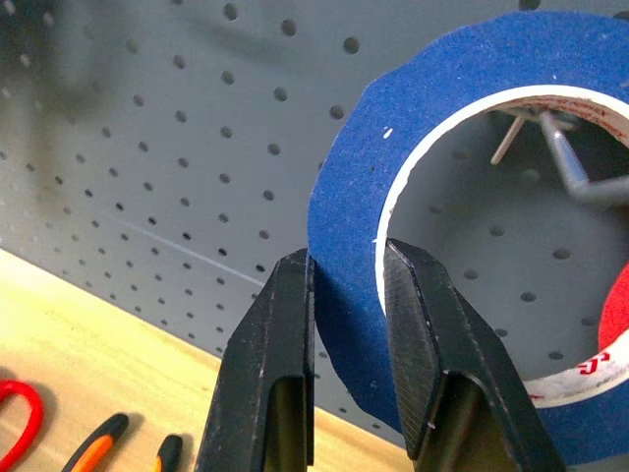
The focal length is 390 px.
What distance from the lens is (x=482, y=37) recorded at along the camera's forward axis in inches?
3.56

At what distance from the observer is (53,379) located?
268 mm

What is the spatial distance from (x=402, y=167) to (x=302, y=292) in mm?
42

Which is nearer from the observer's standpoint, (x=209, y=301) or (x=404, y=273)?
(x=404, y=273)

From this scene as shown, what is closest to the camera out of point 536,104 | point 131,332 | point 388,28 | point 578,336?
point 536,104

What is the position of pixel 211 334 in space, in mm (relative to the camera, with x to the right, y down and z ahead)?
(-69, 70, 271)

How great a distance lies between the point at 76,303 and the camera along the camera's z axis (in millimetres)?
309

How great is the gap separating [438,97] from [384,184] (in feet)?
0.082

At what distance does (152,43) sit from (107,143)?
0.066 metres

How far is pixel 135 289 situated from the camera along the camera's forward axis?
28.3 centimetres

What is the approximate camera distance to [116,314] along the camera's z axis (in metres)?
0.306

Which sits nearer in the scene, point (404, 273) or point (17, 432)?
point (404, 273)

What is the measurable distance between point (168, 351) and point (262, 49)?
0.752 ft

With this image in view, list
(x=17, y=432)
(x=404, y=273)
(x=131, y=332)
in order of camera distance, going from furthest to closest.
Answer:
(x=131, y=332) > (x=17, y=432) > (x=404, y=273)

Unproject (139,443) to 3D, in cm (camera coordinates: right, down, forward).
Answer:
(-10.9, 13.3, 24.4)

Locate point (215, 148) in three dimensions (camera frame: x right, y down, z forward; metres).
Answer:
(-0.044, -0.040, 0.180)

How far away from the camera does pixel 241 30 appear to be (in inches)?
5.80

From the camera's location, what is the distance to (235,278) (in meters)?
0.225

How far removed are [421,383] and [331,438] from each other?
217 millimetres

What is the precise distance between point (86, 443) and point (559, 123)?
0.294 metres

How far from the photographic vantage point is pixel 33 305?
30.4 cm

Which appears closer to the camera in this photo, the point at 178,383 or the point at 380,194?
the point at 380,194

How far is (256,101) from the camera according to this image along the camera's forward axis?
160 mm
